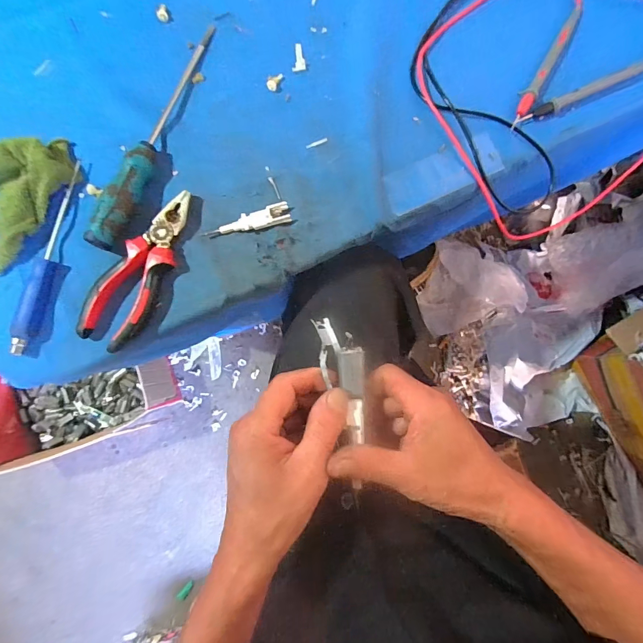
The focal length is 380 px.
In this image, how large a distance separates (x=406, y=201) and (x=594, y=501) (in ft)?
3.106

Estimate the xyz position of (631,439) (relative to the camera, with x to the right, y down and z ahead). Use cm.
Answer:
(66.5, 25.3, 82.2)

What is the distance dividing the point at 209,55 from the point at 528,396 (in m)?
0.910

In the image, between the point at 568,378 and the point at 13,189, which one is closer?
the point at 13,189

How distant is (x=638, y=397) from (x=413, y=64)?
2.457 ft

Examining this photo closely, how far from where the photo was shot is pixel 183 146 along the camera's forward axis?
0.381m

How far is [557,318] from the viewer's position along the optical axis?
3.087 feet

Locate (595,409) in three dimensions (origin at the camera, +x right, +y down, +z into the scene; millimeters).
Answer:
(648, 208, 906)

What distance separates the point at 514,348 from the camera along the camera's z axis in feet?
2.869

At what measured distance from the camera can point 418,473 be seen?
270mm

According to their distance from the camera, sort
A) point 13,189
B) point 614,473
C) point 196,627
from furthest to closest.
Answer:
point 614,473 → point 13,189 → point 196,627

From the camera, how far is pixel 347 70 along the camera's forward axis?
379mm

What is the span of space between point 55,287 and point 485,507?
41.2cm

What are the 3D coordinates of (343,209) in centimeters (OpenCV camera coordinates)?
(2.1, -10.7, 36.6)

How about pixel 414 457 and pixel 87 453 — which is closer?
pixel 414 457

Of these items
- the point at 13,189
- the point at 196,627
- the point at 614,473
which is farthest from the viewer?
the point at 614,473

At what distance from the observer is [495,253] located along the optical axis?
93.1 centimetres

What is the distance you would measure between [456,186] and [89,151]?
0.367m

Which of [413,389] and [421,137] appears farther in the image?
[421,137]

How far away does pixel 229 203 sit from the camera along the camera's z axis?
0.374 meters

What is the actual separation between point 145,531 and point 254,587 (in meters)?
0.882

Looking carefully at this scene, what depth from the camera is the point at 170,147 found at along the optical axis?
0.379 m

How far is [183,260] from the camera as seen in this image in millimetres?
366
